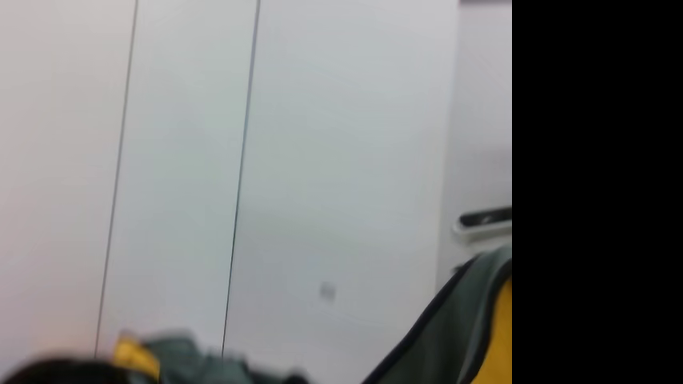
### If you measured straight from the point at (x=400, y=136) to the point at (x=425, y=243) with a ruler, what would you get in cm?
20.4

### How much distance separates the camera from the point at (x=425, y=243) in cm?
90.6

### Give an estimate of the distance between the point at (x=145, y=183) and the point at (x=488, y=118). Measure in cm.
109.0

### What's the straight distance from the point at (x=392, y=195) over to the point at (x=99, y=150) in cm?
55.6

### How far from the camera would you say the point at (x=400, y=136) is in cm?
92.2

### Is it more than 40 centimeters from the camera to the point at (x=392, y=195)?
Yes.

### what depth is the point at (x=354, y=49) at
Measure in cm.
93.9

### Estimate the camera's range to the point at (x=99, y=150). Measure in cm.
60.5

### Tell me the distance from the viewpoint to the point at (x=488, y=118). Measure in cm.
138.4

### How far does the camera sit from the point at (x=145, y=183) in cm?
69.1

